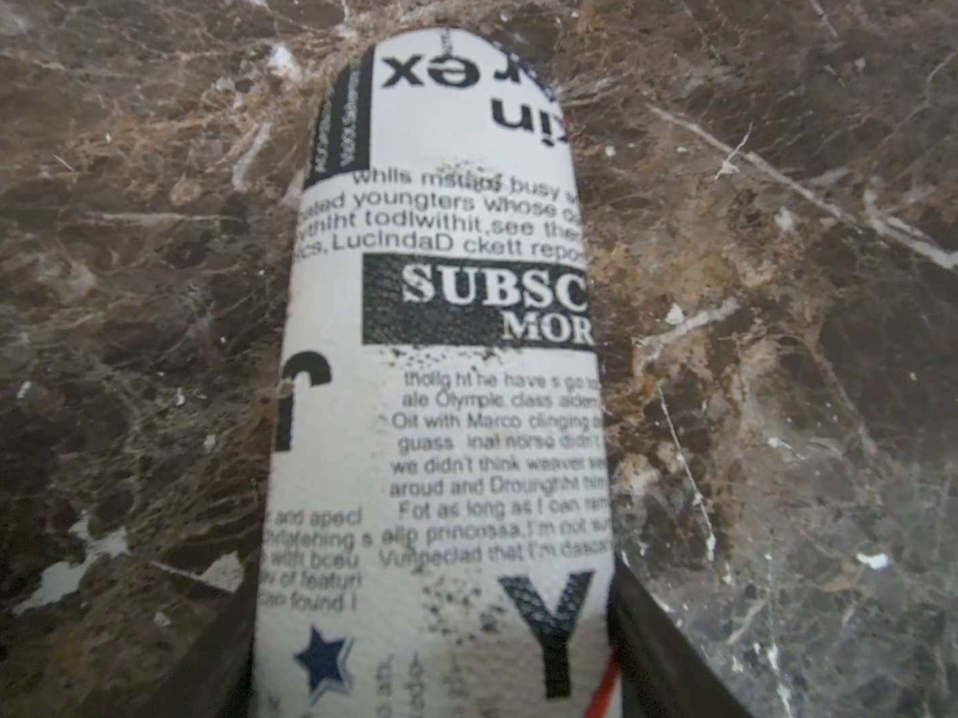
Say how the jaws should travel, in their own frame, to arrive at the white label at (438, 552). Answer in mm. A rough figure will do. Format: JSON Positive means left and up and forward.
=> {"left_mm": 0, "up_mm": 29, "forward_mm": -17}
